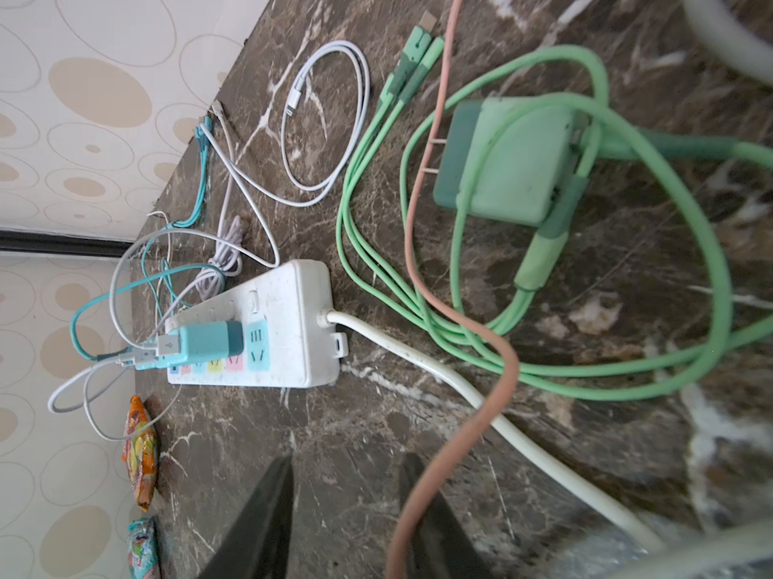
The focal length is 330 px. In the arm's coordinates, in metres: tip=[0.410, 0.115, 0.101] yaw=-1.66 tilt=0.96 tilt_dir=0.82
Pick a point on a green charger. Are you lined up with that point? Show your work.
Green charger: pixel (509, 160)
Spot straight below the gripper: (477, 410)
Gap right in the image ≈ 0.028 m
Gap up in the image ≈ 0.095 m
Image right, in the arm's axes = (cos(yaw), sin(yaw)) = (cos(-1.66), sin(-1.66)) = (-0.089, -0.996)
Image up, in the arm's axes = (-sin(yaw), cos(yaw)) = (0.996, -0.089)
Move = gap right × image right + gap up × image up = 0.028 × (-0.089, -0.996) + 0.095 × (0.996, -0.089) = (0.092, -0.036) m
Goal = tip + move = (0.410, 0.115) + (0.092, -0.036) = (0.502, 0.079) m
Distance to move = √(0.092² + (-0.036)²) = 0.099 m
Lined up (within 0.02 m)? 0.099 ≥ 0.02, so no
